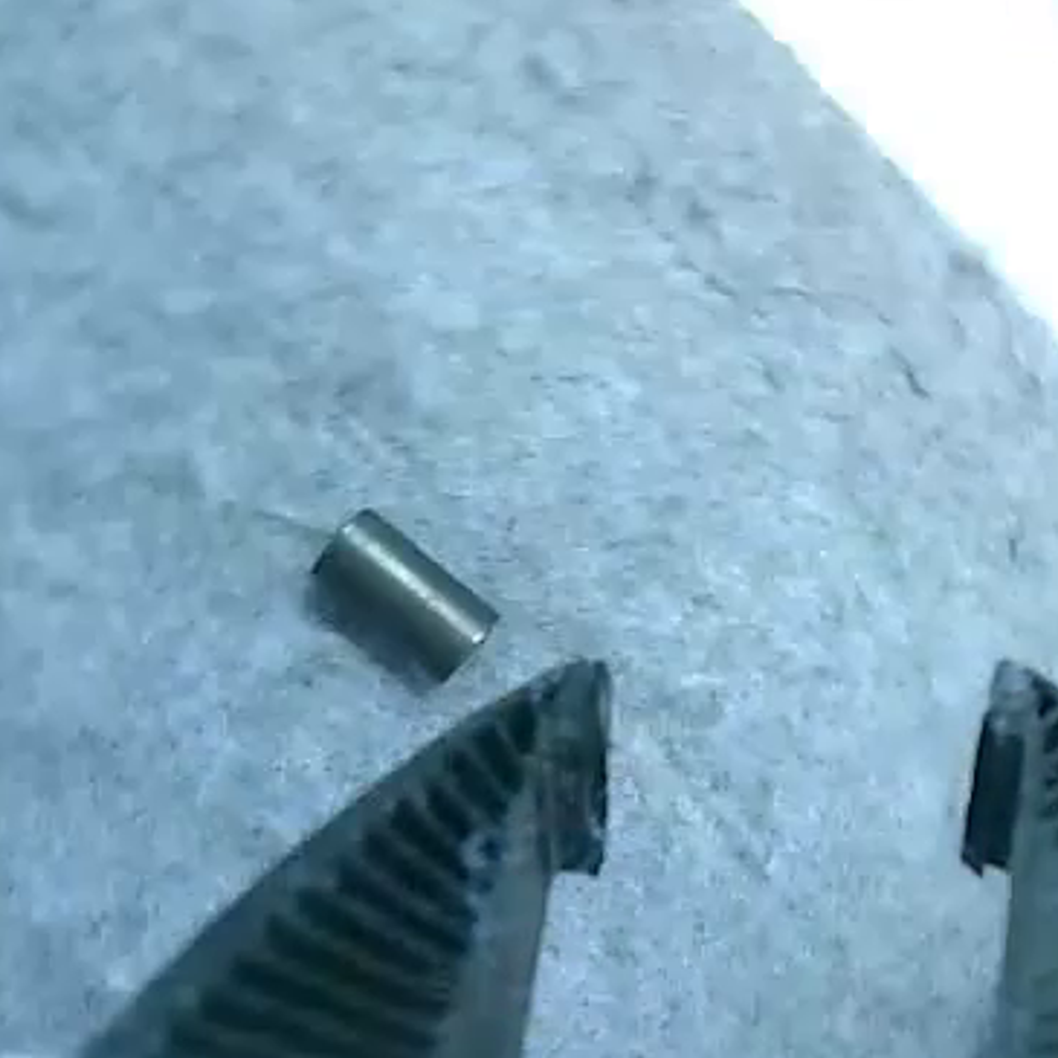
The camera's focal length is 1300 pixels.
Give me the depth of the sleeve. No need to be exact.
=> The sleeve lies at roughly 25 cm from the camera.
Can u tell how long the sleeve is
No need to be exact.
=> Tip to tip, the sleeve measures about 3 cm.
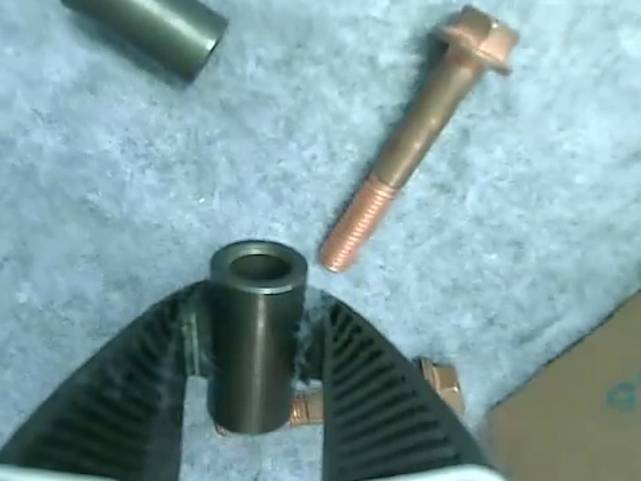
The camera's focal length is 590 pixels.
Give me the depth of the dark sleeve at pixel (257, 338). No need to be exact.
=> The dark sleeve at pixel (257, 338) lies at roughly 11 cm from the camera.
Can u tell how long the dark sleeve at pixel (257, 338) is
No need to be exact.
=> Tip to tip, the dark sleeve at pixel (257, 338) measures about 4 cm.
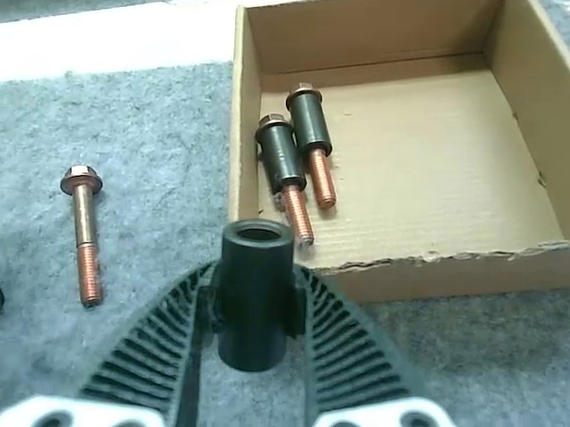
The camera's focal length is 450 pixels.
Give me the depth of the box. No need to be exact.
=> The box lies at roughly 25 cm from the camera.
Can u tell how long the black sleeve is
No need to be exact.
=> Tip to tip, the black sleeve measures about 4 cm.
